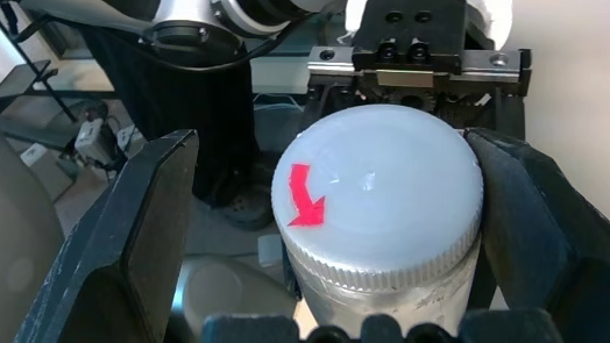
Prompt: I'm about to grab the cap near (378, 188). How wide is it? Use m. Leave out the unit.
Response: 0.047

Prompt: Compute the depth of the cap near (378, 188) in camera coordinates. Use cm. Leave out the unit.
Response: 10.3

